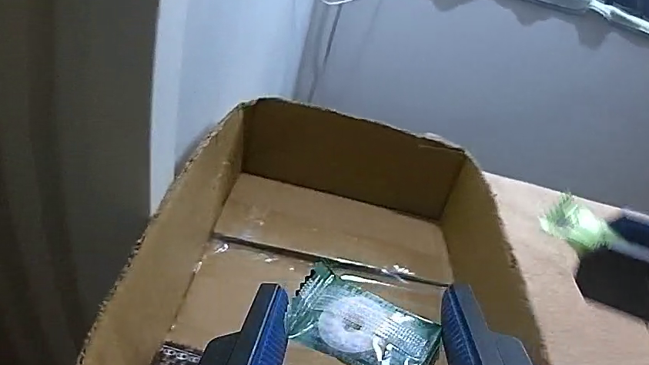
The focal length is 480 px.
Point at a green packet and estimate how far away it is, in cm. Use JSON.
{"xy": [333, 316], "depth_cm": 11.5}
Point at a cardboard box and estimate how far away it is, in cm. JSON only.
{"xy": [286, 185], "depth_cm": 33.8}
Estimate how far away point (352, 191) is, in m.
0.34
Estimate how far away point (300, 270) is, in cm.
27.1
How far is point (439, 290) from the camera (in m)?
0.28
